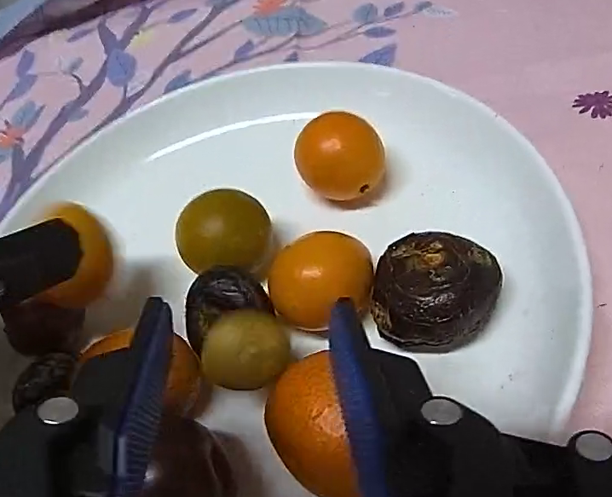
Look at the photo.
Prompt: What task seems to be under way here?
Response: A gripper seems to be reaching in to pick up a piece of fruit from a plate.

Prompt: Straight-line distance, the small yellow-brown fruit at <245, 349> to pixel <607, 166>? Tell me briefly.
Response: My estimate is 0.176 metres.

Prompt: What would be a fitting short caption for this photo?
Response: Gripper over a plate of fruit

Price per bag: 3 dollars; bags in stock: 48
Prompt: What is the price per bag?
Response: 3 dollars

Prompt: How far is it from pixel <104, 179> over to pixel <176, 311>? Tell me briefly.
Response: The distance is about 0.093 metres.

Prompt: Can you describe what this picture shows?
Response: A black gripper with blue-lined fingers reaches over a white plate holding orange, greenish and dark brown fruits, on a pink tablecloth with a floral and leafy pattern.

